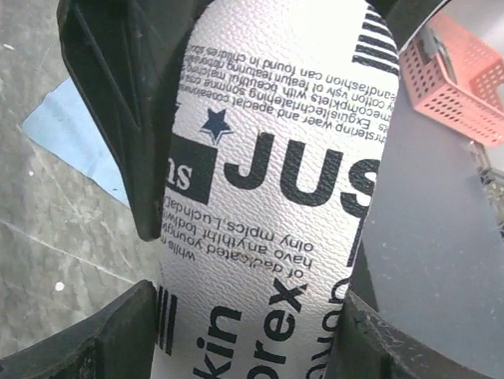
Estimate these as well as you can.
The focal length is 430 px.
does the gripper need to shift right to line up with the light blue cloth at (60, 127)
no
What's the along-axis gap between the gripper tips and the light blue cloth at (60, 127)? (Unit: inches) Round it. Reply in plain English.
I'd say 9 in.
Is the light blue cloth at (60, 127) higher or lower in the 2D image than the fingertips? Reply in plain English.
In the 2D image, the light blue cloth at (60, 127) appears higher than the fingertips.
